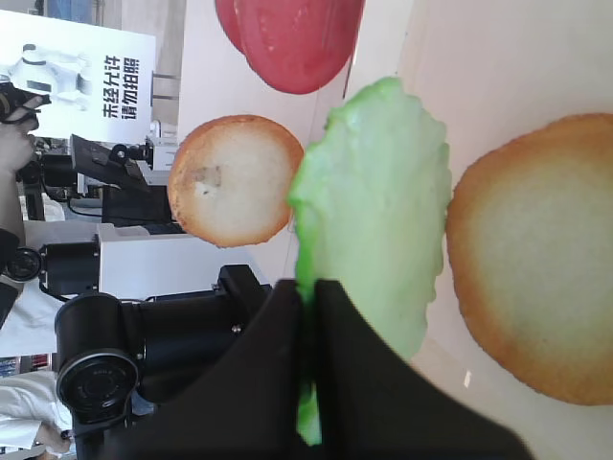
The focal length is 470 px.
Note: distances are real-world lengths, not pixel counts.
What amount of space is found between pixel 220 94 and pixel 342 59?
27.5cm

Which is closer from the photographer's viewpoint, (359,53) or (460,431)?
(460,431)

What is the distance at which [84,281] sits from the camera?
36.27 inches

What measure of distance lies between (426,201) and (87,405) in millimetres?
352

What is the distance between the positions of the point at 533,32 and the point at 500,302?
0.347 ft

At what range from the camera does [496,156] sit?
18.1 cm

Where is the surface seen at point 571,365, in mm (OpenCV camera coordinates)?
(87, 50, 156)

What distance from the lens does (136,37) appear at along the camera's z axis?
2619 mm

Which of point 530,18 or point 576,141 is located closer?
point 576,141

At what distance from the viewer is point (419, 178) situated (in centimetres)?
16.7

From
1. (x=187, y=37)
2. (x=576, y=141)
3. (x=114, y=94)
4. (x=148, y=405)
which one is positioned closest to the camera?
(x=576, y=141)

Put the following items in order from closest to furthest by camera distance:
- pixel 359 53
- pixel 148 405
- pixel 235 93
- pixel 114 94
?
1. pixel 359 53
2. pixel 148 405
3. pixel 235 93
4. pixel 114 94

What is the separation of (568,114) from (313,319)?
0.412 ft

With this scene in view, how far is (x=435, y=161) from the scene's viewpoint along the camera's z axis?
0.570 feet

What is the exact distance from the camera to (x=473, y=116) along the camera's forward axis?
210mm

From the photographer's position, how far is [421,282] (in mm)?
175

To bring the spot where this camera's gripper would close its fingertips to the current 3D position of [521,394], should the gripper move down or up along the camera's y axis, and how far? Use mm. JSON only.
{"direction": "down", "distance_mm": 48}

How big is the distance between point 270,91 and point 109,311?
250 millimetres

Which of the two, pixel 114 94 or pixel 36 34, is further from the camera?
pixel 114 94

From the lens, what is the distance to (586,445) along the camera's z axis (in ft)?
0.552

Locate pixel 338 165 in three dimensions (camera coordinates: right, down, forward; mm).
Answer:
(9, -15, 139)

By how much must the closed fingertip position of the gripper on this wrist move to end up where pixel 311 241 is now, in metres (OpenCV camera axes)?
(0.001, -0.018, 0.008)

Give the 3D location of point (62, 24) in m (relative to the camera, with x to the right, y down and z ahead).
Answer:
(-1.267, -0.978, 2.423)

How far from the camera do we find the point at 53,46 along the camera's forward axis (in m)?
2.441

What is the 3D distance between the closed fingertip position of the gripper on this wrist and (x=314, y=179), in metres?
0.037

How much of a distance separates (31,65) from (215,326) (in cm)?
255.3

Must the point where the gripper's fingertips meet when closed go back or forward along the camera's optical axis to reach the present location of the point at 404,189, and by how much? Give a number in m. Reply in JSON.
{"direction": "forward", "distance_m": 0.039}
